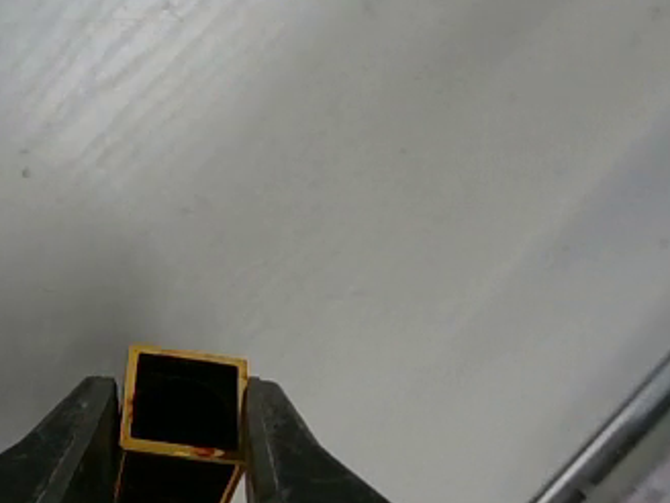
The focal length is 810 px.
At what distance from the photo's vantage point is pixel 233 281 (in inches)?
7.21

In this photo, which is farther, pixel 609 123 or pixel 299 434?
pixel 609 123

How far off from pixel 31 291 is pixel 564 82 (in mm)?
139

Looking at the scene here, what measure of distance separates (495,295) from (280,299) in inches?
2.60

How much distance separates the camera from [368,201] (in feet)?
0.638

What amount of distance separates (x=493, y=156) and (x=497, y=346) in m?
0.057

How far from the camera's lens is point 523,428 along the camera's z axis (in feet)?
0.837

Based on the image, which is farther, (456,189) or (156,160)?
(456,189)

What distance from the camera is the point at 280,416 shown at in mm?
120

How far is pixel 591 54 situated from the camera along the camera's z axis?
0.213 metres

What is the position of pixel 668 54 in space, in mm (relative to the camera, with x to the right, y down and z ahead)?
(85, -51, 226)

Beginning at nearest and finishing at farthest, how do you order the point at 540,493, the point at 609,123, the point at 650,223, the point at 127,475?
1. the point at 127,475
2. the point at 609,123
3. the point at 650,223
4. the point at 540,493

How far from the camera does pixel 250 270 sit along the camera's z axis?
185 millimetres

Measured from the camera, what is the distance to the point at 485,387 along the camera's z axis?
0.784 ft

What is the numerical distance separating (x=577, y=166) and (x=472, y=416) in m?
0.076

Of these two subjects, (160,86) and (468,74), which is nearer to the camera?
(160,86)

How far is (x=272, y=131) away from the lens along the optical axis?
6.90 inches

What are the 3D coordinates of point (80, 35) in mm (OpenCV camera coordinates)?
(-47, -40, 147)

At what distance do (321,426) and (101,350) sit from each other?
6.8 cm

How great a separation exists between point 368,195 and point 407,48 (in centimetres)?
3.4

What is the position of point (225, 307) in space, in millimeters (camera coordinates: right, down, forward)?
(-25, 13, 185)

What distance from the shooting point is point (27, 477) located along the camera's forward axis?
0.090m

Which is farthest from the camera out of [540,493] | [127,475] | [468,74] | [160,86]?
[540,493]
